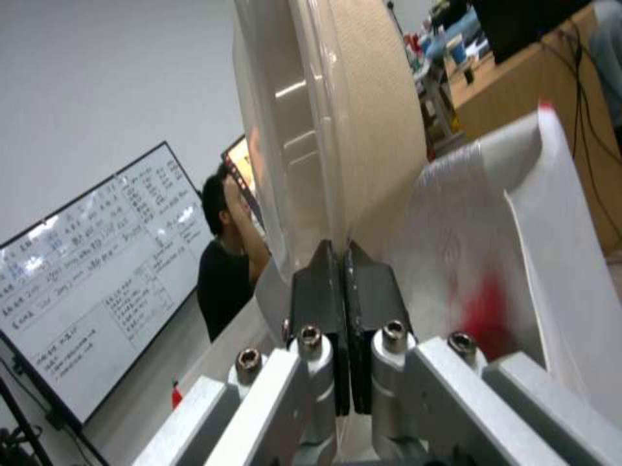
Prompt: Compute the depth of the surface at (x=376, y=60) in camera coordinates. Measure in metres. Tell me briefly.
Response: I'd estimate 0.14 m.

Prompt: Give an estimate of the distance between the surface at (x=114, y=239) and the bowl seen at (x=369, y=123). Measure in metres. Tell me briefly.
Response: Approximately 2.52 m.

Prompt: what is distance of the surface at (x=146, y=424) to the camera
Measure in metres. Tell me briefly.
Response: Looks like 2.28 m.

